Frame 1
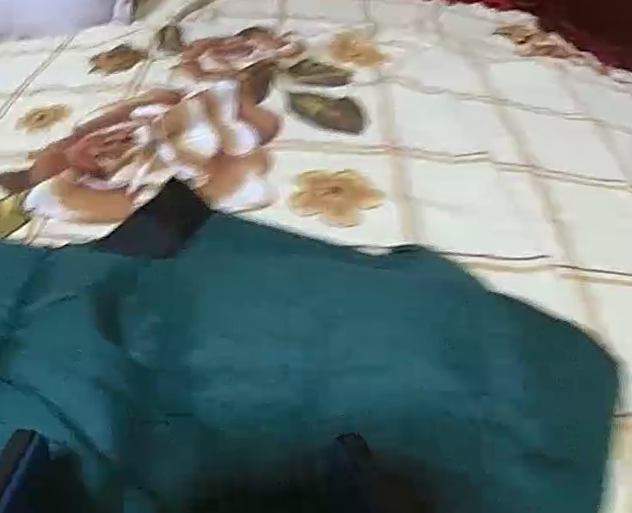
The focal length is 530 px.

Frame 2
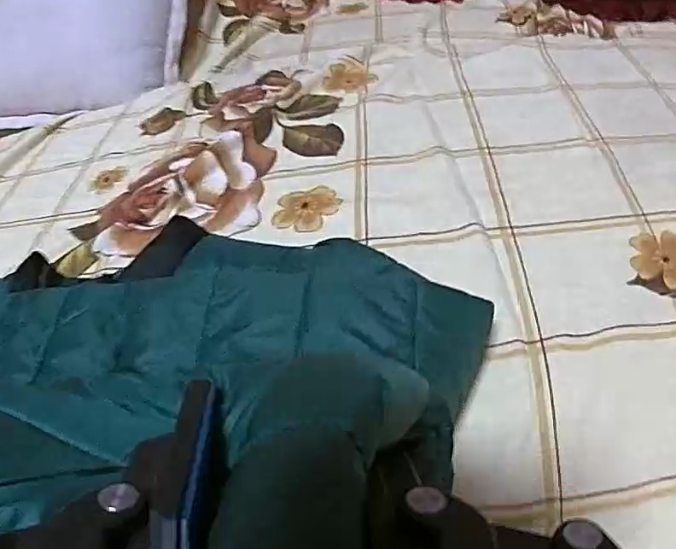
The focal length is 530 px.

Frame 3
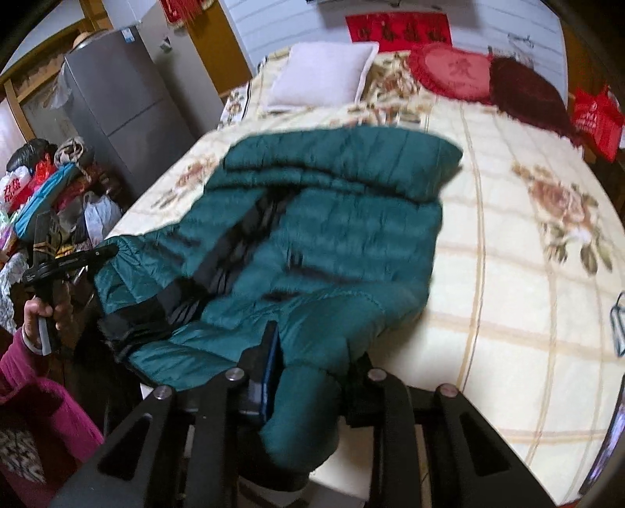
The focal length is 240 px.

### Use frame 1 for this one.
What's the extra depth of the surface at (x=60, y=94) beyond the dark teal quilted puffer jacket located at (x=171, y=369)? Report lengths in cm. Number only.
23.9

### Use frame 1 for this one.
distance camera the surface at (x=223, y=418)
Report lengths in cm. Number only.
14.0

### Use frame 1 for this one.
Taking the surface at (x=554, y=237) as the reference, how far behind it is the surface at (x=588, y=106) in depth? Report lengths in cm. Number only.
14.2

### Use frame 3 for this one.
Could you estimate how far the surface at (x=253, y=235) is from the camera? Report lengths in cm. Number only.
31.3

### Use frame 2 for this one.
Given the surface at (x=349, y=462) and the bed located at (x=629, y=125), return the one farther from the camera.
bed located at (x=629, y=125)

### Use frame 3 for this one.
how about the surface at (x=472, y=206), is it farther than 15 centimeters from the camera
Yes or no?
yes

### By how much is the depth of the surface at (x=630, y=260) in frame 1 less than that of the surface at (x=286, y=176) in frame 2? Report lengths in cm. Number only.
13.7

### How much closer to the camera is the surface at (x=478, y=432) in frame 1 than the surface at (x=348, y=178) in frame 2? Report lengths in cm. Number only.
27.6

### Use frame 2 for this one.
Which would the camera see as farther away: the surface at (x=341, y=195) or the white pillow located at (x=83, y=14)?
white pillow located at (x=83, y=14)

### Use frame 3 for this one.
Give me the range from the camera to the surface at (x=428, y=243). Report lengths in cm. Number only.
23.2

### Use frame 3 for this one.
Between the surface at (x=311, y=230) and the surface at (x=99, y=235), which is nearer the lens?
surface at (x=311, y=230)

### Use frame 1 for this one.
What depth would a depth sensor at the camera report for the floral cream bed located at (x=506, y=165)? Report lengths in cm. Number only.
35.9

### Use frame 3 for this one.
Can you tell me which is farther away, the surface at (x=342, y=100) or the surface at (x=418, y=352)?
surface at (x=342, y=100)

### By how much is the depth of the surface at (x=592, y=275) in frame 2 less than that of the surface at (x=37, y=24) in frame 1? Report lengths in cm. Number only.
17.6

